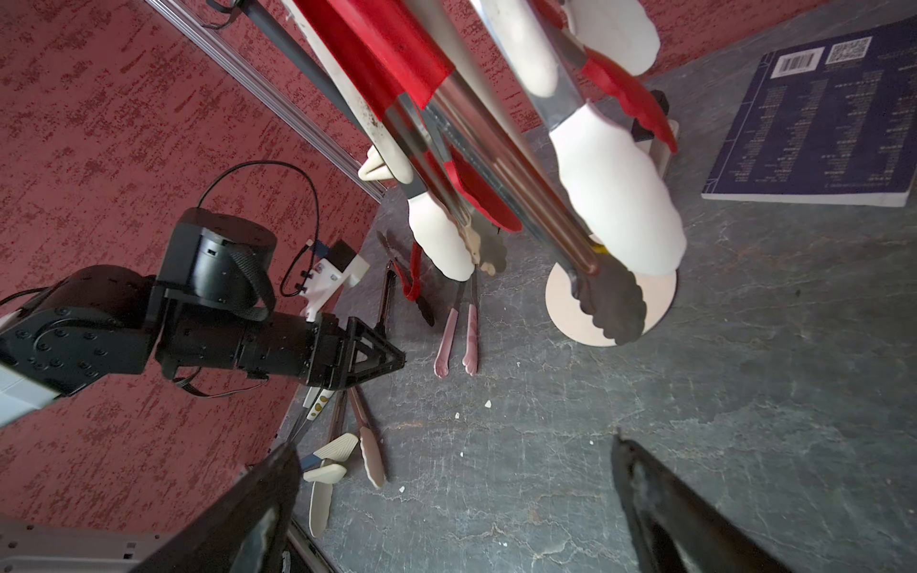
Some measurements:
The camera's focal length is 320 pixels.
Measured from the fingertips, the book @ column 823, row 134 is 43.2 centimeters away.
